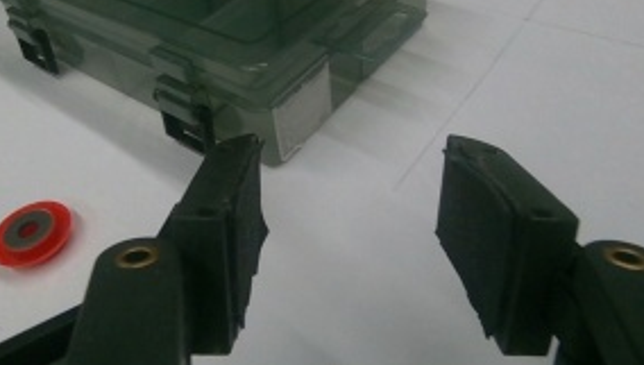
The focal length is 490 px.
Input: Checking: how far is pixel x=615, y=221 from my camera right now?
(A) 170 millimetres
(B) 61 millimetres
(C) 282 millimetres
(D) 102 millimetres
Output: A
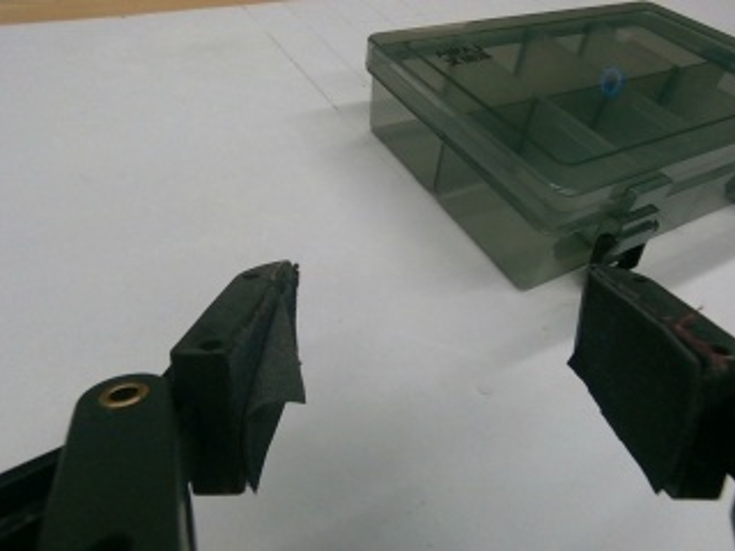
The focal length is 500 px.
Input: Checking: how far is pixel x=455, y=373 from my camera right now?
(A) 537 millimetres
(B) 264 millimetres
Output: B
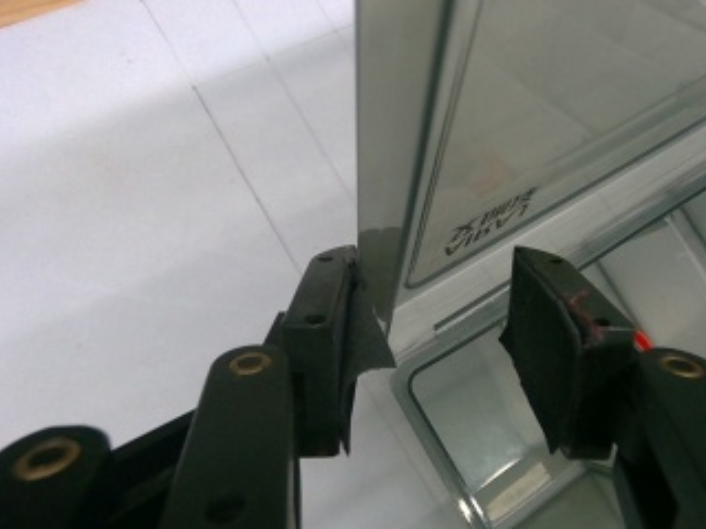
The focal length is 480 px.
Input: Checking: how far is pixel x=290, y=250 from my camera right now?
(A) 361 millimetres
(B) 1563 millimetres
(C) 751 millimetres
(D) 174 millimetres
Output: D
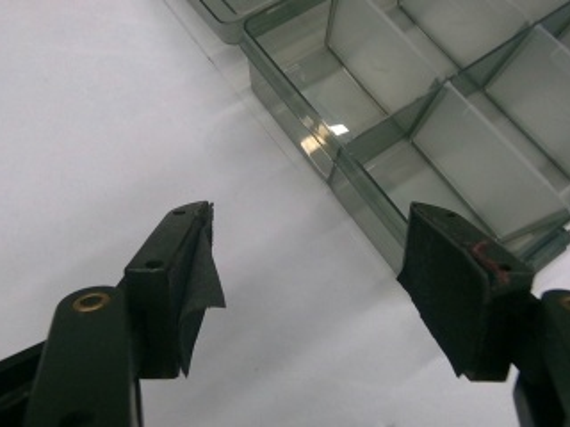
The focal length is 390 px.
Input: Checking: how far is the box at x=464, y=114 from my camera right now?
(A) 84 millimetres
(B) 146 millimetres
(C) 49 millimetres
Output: B
